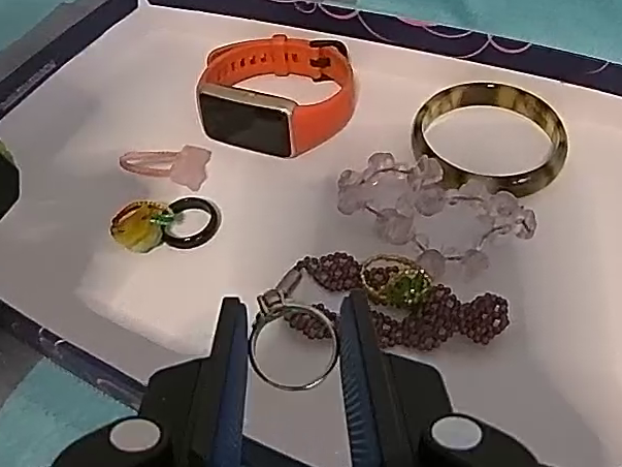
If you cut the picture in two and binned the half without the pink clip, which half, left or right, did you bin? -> right
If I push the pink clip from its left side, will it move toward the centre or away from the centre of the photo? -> toward the centre
